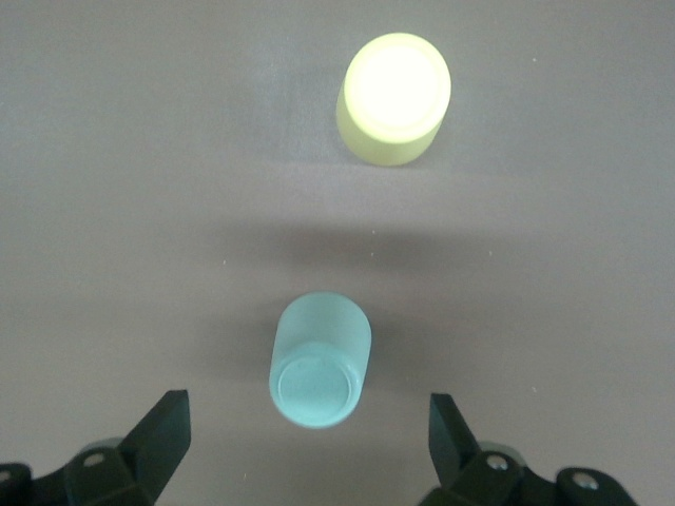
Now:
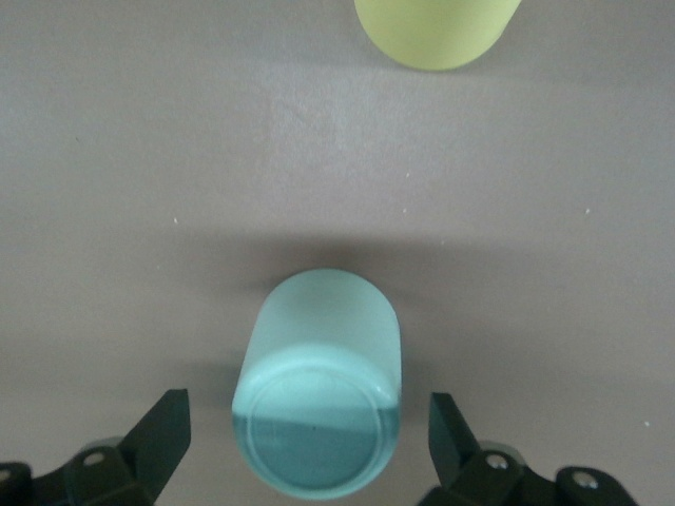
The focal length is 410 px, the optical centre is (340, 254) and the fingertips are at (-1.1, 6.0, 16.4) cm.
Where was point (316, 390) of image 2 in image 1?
[315, 368]
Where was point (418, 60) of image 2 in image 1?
[377, 162]
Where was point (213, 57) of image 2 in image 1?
[246, 159]
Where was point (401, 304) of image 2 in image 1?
[372, 313]
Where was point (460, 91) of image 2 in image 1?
[406, 178]
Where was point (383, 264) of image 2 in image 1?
[360, 288]
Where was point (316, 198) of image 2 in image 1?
[315, 246]
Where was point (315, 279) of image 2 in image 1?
[316, 300]
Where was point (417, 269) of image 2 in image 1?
[382, 291]
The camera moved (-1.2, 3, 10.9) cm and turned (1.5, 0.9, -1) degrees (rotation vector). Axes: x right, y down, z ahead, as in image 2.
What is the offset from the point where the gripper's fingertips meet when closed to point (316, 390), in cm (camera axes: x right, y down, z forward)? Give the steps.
In image 1: (315, 368)
Lens distortion: small
Without the rotation = (315, 368) rotated by (-1.5, -0.9, 1) degrees = (306, 379)
Shift in y = 379 - 390 = -11 px
Pixels from centre = 379 - 254 = 125 px
Depth = (focal length × move down - pixels from centre × move ahead) / shift = (410 × 3 - 125 × 10.9) / (-11) = (1230 - 1362.5) / (-11) = -132.5 / (-11) = 12.0 cm
Right of the camera = (x - centre x) × depth / focal length = (316 - 340) × 12.0 / 410 = -0.7 cm
Down from the camera = (y - centre y) × depth / focal length = (390 - 254) × 12.0 / 410 = 4.0 cm
Offset = (right, down, depth) - fingertips = (-0.7, 4.0, 12.0) - (-1.1, 6.0, 16.4) = (0.4, -2.0, -4.4) cm
If I closed now, would that point be between the fingertips? no
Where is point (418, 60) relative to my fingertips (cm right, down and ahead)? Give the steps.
In image 1: (377, 162)
Lens distortion: small
Without the rotation = (377, 162) rotated by (-1.5, -0.9, 1) degrees = (372, 174)
Shift in y = 174 - 60 = 114 px
Pixels from centre = 174 - 254 = -80 px
Depth = (focal length × move down - pixels from centre × move ahead) / shift = (410 × 3 - (-80) × 10.9) / 114 = (1230 - (-872)) / 114 = 2102 / 114 = 18.4 cm
Right of the camera = (x - centre x) × depth / focal length = (418 - 340) × 18.4 / 410 = 3.5 cm
Down from the camera = (y - centre y) × depth / focal length = (60 - 254) × 18.4 / 410 = -8.7 cm
Offset = (right, down, depth) - fingertips = (3.5, -8.7, 18.4) - (-1.1, 6.0, 16.4) = (4.6, -14.7, 2.0) cm
If I closed now, would that point be between the fingertips? no
